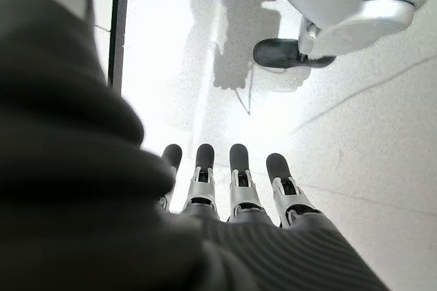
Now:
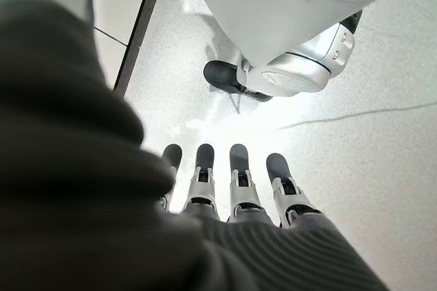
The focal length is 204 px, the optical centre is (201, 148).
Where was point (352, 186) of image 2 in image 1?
[367, 128]
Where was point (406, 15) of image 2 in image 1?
out of view
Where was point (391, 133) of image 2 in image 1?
[395, 62]
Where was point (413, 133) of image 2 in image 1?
[420, 55]
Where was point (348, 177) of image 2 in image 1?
[361, 119]
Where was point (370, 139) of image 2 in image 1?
[374, 73]
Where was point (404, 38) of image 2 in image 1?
out of view
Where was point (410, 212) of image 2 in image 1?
out of view
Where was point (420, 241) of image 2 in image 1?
out of view
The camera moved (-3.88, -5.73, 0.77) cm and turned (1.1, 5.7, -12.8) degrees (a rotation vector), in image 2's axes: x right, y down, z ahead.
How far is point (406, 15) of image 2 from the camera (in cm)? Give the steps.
In image 1: out of view, so can't triangulate
Estimated depth: about 47.2 cm
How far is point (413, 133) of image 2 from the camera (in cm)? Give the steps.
In image 1: (420, 55)
Lens distortion: too large to triangulate
Estimated depth: about 51.6 cm
